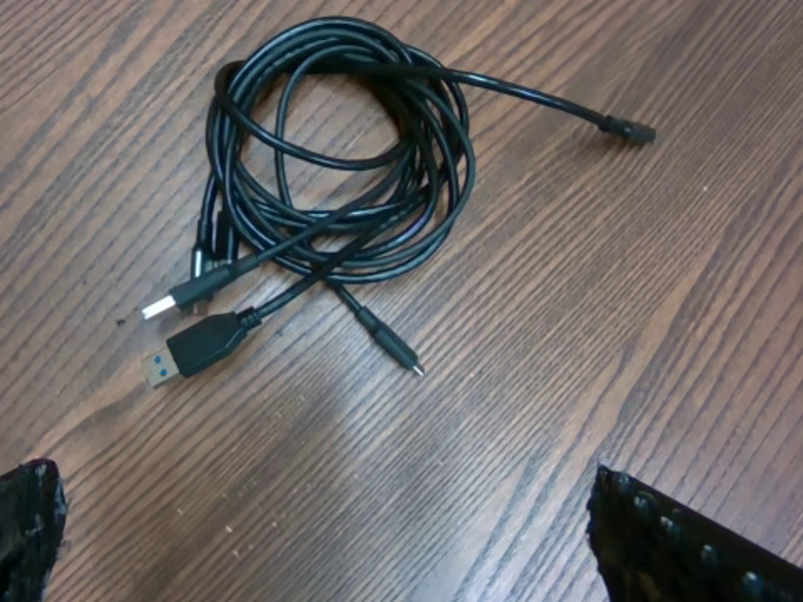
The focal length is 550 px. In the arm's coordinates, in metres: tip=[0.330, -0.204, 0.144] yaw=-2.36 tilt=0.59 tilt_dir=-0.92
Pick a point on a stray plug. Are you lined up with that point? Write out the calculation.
Stray plug: at (629, 127)
Where the gripper would land: (305, 420)
Gap right in the picture ≈ 0.153 m
Gap up in the picture ≈ 0.138 m
Picture right, in the arm's axes = (cos(yaw), sin(yaw)) = (cos(-2.36), sin(-2.36)) = (-0.710, -0.704)
Picture up, in the arm's axes = (-sin(yaw), cos(yaw)) = (0.704, -0.710)
Move = gap right × picture right + gap up × picture up = 0.153 × (-0.710, -0.704) + 0.138 × (0.704, -0.710) = (-0.011, -0.206) m
Target = tip + move = (0.330, -0.204) + (-0.011, -0.206) = (0.319, -0.410) m
Length of the move = √((-0.011)² + (-0.206)²) = 0.206 m
Lined up (within 0.02 m)? 0.206 ≥ 0.02, so no
